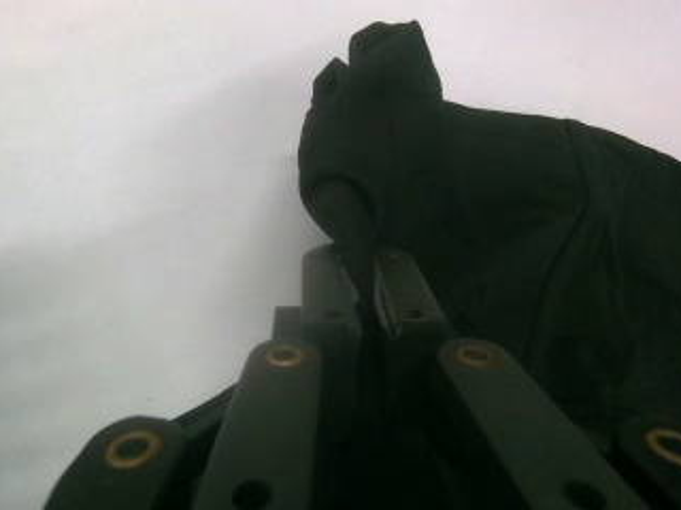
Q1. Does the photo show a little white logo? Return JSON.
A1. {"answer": false}

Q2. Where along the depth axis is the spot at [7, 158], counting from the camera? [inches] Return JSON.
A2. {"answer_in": 6.0}

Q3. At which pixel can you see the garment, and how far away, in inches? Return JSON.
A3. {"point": [496, 234], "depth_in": 7.1}

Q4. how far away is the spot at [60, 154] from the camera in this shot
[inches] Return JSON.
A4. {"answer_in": 6.2}

